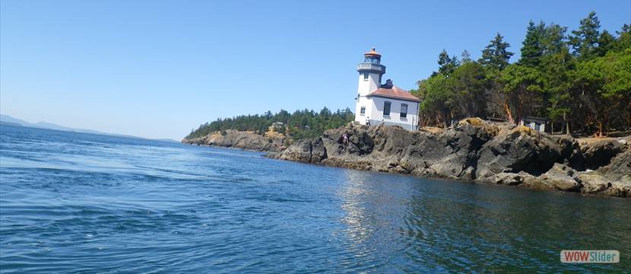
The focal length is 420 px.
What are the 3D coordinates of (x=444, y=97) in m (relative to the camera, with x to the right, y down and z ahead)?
(20.51, -6.35, 66.94)

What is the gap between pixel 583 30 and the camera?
75.8 metres

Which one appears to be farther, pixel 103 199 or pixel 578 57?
pixel 578 57

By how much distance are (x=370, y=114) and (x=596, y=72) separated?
2872 cm

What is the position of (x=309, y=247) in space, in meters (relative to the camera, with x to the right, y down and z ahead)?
(-0.21, 3.56, 13.52)

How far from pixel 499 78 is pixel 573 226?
43.2 metres

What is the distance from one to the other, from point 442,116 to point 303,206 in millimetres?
59270

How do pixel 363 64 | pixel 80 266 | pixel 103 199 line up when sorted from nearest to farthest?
pixel 80 266 → pixel 103 199 → pixel 363 64

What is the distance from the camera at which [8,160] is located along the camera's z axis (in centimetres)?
3203

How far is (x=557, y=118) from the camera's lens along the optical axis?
57.7m

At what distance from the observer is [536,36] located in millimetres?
65000

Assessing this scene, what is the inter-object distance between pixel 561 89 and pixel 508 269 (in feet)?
153

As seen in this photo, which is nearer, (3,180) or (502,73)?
(3,180)

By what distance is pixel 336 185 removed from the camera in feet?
113

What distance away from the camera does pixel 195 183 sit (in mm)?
29484

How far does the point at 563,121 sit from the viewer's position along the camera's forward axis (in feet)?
189

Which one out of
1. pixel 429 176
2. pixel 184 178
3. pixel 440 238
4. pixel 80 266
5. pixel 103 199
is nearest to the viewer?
pixel 80 266

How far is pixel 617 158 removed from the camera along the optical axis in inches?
1698

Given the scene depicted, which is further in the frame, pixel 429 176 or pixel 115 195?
pixel 429 176

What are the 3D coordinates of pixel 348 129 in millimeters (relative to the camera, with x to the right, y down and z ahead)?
(5056, -1221, 64312)

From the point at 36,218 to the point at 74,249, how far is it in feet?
13.7

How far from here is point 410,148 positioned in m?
56.4

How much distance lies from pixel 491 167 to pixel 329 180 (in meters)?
21.3
